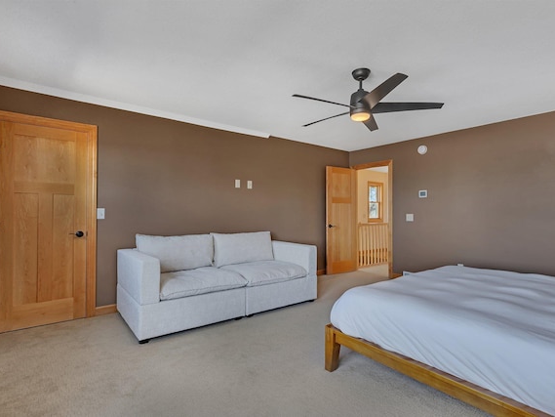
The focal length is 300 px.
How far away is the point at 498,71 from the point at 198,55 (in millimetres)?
2559

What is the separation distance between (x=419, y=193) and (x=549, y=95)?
2.09 m

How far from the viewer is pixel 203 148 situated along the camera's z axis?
416cm

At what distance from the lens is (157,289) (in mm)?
2717

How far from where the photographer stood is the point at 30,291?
9.88 ft

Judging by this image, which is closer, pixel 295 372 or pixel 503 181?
pixel 295 372

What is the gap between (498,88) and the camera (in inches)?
117

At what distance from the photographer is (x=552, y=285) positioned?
2424 mm

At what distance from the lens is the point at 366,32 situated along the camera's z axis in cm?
208

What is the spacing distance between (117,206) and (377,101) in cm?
297

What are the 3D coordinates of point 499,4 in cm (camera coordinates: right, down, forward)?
(132, -121, 179)

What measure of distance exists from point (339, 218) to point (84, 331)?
419 centimetres

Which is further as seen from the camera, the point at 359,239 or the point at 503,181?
the point at 359,239

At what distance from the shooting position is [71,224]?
323cm

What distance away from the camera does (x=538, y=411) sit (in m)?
1.32

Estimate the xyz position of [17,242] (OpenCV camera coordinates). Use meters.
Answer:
(-2.52, 0.33, 2.95)

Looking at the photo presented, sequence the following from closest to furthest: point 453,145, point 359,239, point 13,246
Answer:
1. point 13,246
2. point 453,145
3. point 359,239

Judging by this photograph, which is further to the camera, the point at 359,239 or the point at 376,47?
the point at 359,239

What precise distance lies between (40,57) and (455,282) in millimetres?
3865

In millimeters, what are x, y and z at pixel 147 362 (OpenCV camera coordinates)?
(-995, 1183, 2332)

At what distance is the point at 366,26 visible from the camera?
6.62ft

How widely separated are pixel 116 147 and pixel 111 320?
1899 millimetres

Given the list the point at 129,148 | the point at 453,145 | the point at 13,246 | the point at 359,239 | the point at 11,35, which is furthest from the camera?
the point at 359,239
